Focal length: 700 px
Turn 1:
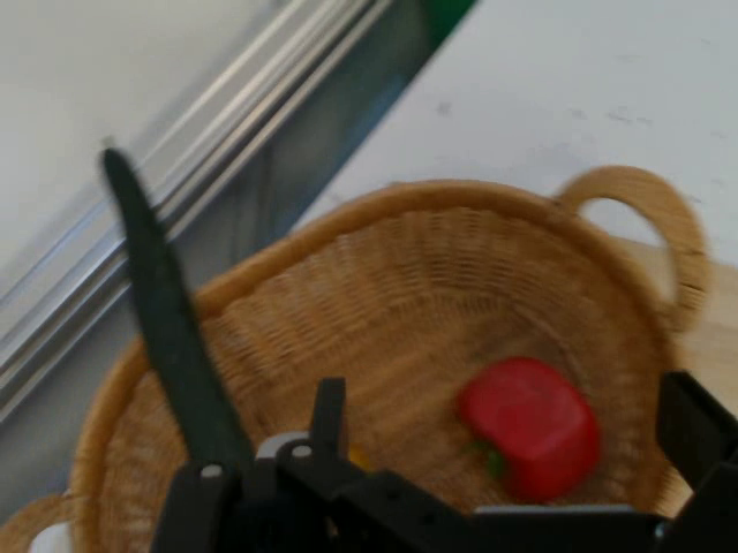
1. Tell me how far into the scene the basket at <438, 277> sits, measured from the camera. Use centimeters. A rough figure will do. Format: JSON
{"result_cm": 50}
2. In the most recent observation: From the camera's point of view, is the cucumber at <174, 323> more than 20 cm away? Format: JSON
{"result": true}
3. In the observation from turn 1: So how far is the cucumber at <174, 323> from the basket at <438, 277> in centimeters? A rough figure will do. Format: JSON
{"result_cm": 19}
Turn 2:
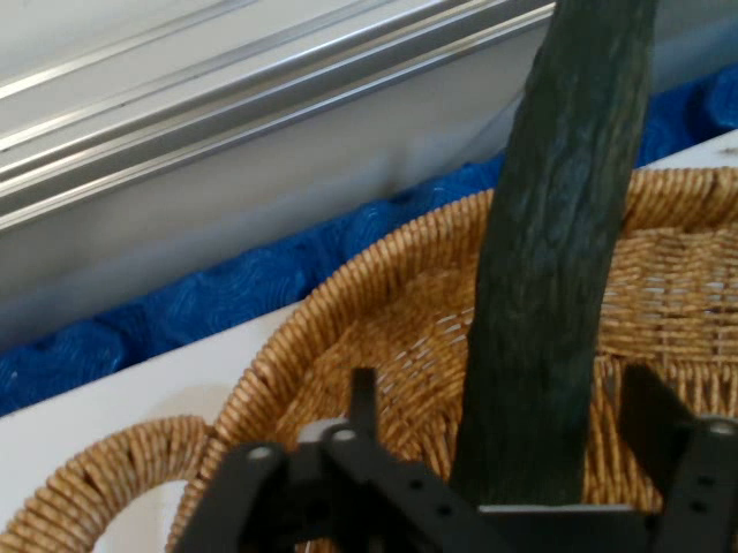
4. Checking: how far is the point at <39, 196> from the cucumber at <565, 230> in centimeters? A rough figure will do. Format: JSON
{"result_cm": 29}
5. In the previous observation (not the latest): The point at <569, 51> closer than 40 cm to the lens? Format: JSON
{"result": false}
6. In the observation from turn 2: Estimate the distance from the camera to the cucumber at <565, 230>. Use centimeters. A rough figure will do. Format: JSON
{"result_cm": 18}
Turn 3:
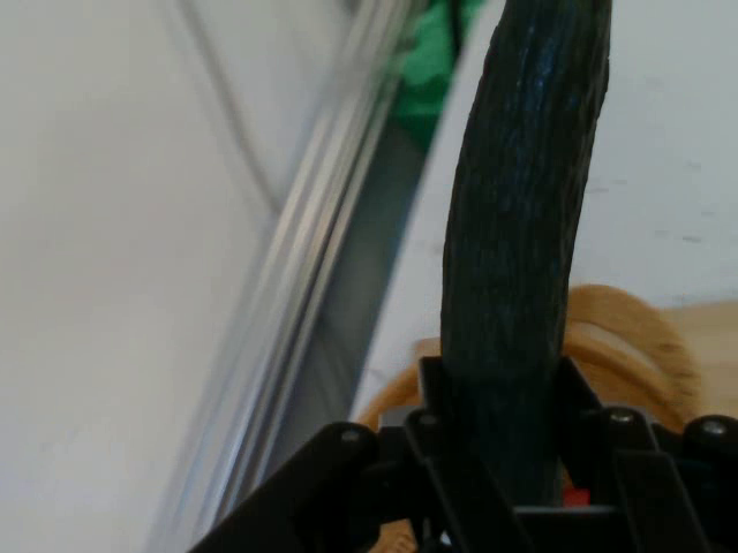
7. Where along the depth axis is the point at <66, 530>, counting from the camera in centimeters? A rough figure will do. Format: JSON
{"result_cm": 61}
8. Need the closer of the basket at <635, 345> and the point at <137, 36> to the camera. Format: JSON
{"result": "basket at <635, 345>"}
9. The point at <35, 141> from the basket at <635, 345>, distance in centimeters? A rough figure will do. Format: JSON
{"result_cm": 48}
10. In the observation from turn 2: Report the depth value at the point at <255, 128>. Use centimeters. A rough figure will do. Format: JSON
{"result_cm": 39}
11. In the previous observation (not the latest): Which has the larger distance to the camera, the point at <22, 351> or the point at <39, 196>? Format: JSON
{"result": "point at <22, 351>"}
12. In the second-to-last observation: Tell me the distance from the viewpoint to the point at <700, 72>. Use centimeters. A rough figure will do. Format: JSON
{"result_cm": 55}
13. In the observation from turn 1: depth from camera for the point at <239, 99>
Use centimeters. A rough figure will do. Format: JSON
{"result_cm": 67}
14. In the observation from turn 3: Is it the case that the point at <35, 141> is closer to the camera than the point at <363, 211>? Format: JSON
{"result": true}
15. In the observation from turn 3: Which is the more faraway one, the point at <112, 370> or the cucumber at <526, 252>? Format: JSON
{"result": "point at <112, 370>"}
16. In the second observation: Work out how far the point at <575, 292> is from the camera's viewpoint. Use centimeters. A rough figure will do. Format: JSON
{"result_cm": 18}
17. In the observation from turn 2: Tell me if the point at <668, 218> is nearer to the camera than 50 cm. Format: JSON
{"result": true}
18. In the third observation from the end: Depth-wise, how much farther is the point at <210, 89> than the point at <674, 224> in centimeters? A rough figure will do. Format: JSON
{"result_cm": 30}
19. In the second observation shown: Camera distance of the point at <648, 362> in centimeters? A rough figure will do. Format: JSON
{"result_cm": 26}
